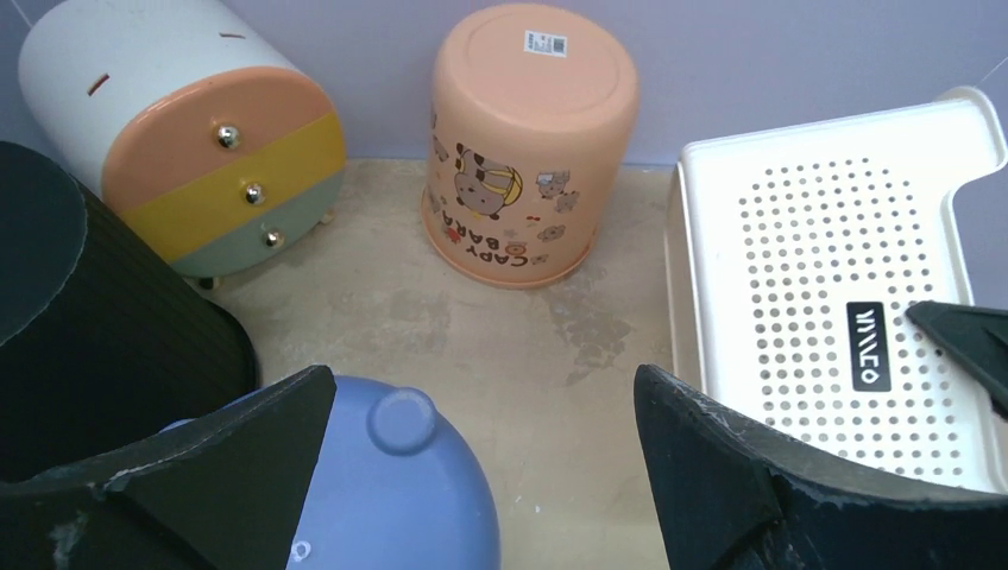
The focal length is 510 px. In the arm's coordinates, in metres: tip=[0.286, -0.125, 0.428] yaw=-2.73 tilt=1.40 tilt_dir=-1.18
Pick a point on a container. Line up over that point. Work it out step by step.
Container: pixel (534, 113)
Spot straight below the gripper: (457, 482)
Gap right in the picture ≈ 0.050 m
Gap up in the picture ≈ 0.317 m
Picture right, in the arm's axes = (cos(yaw), sin(yaw)) = (cos(-2.73), sin(-2.73)) = (-0.916, -0.400)
Picture up, in the arm's axes = (-sin(yaw), cos(yaw)) = (0.400, -0.916)
Move = gap right * picture right + gap up * picture up = 0.050 * (-0.916, -0.400) + 0.317 * (0.400, -0.916) = (0.081, -0.310) m
New position = tip + move = (0.286, -0.125) + (0.081, -0.310) = (0.367, -0.435) m
Distance to move = sqrt(0.081^2 + (-0.310)^2) = 0.320 m
Lined up before the move (within 0.02 m)? 0.320 >= 0.02, so no
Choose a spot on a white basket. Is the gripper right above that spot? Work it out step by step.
White basket: pixel (810, 230)
Spot straight below the gripper: (457, 482)
Gap right in the picture ≈ 0.230 m
Gap up in the picture ≈ 0.162 m
Picture right, in the arm's axes = (cos(yaw), sin(yaw)) = (cos(-2.73), sin(-2.73)) = (-0.916, -0.400)
Picture up, in the arm's axes = (-sin(yaw), cos(yaw)) = (0.400, -0.916)
Move = gap right * picture right + gap up * picture up = 0.230 * (-0.916, -0.400) + 0.162 * (0.400, -0.916) = (-0.146, -0.240) m
New position = tip + move = (0.286, -0.125) + (-0.146, -0.240) = (0.140, -0.365) m
Distance to move = sqrt((-0.146)^2 + (-0.240)^2) = 0.281 m
Lined up (within 0.02 m)? 0.281 >= 0.02, so no
